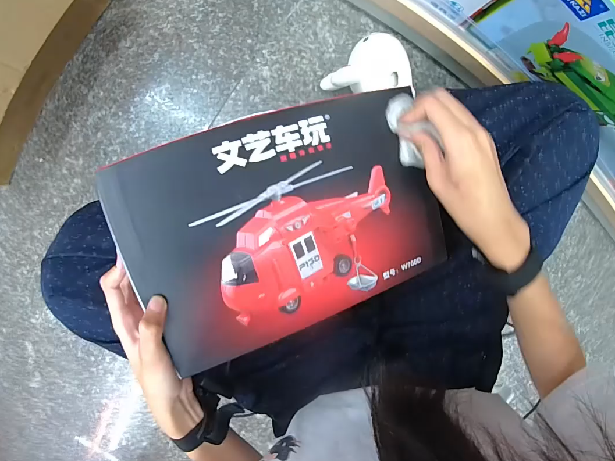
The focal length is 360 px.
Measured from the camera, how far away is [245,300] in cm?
28.1

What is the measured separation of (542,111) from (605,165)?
20.8cm

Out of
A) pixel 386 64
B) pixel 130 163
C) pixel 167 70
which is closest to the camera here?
pixel 130 163

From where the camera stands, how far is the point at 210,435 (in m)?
0.288

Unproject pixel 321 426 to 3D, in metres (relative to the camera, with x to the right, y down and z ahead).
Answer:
(0.011, 0.178, 0.290)

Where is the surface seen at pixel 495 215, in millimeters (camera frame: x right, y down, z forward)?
(145, -13, 250)

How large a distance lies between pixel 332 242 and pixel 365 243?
0.032 metres

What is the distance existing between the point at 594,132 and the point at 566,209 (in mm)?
94

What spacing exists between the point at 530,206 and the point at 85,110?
2.141ft

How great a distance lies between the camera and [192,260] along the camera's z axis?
261 millimetres

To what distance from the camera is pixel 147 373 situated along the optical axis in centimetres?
25.0

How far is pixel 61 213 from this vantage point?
1.709 ft

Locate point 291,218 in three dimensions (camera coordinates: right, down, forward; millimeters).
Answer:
(-12, -10, 284)

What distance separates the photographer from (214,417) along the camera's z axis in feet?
0.967

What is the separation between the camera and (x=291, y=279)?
292 millimetres

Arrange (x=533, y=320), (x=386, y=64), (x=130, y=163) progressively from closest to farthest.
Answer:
(x=130, y=163) < (x=533, y=320) < (x=386, y=64)

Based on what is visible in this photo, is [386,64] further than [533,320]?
Yes

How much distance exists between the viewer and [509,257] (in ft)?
0.823

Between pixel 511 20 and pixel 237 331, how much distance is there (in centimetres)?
41.8

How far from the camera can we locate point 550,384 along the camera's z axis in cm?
28.0

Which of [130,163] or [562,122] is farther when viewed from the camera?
[562,122]

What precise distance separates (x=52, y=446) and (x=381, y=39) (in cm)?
111.8
